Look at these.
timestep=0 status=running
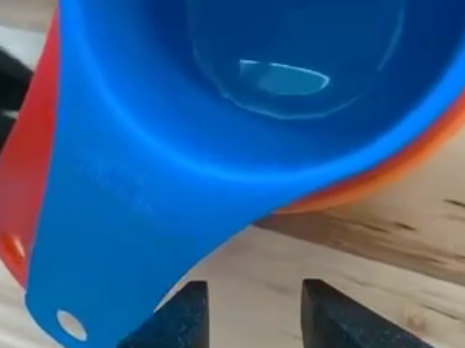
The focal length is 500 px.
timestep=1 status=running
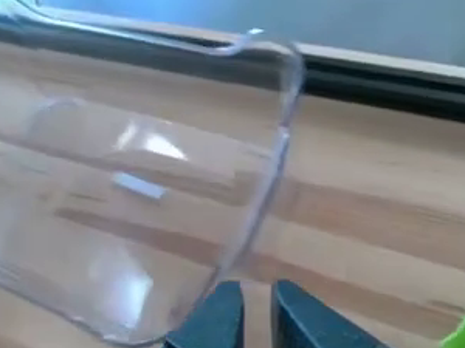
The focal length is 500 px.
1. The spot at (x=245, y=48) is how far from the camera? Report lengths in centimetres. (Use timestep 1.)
38.2cm
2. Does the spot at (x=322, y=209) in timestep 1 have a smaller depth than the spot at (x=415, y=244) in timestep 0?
no
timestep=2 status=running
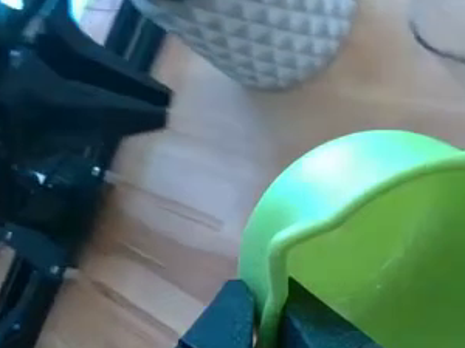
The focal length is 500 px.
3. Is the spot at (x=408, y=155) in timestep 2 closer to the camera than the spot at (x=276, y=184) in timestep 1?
yes
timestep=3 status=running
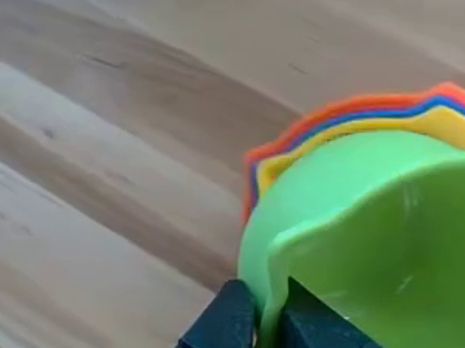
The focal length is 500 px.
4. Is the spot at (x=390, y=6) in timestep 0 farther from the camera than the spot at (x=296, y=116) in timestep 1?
no
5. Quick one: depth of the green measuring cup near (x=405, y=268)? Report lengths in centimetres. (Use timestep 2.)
13.3cm
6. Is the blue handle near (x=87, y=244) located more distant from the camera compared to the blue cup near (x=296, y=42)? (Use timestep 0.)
no
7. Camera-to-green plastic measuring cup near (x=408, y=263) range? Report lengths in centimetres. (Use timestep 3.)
13.3cm
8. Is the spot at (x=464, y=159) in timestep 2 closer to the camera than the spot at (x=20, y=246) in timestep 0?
yes
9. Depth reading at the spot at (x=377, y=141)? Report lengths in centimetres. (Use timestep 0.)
8.7cm
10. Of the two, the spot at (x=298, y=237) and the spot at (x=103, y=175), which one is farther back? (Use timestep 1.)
the spot at (x=103, y=175)
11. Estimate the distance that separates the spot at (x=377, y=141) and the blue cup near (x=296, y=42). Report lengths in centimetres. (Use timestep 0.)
5.6cm
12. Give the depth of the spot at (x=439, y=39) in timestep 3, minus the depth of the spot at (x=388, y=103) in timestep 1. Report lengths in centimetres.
-14.1cm
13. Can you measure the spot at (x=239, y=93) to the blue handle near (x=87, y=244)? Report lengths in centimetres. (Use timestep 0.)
6.0cm
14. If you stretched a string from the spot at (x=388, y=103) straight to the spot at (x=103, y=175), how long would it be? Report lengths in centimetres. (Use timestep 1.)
20.9cm
